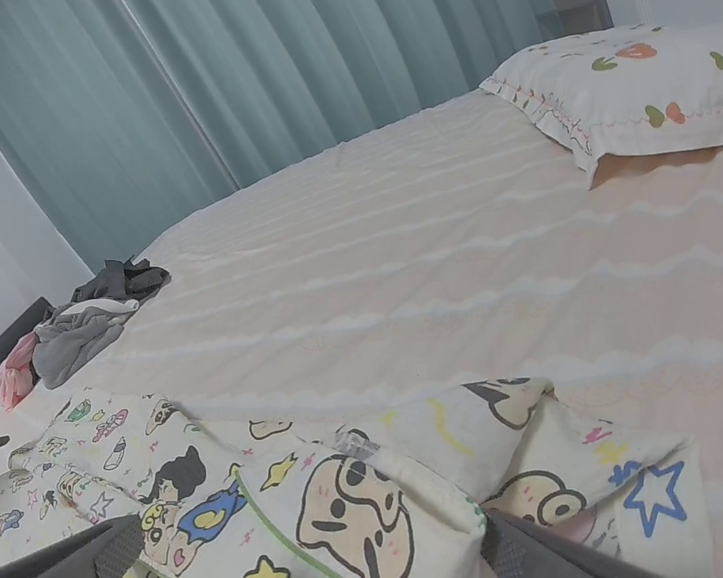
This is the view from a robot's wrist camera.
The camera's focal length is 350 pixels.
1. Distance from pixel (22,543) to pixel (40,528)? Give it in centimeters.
3.0 centimeters.
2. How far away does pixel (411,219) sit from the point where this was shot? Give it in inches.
16.2 inches.
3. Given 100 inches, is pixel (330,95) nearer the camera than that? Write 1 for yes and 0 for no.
1
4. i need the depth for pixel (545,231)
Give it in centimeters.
28.3 centimeters.
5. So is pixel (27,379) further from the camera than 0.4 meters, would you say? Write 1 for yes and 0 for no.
1
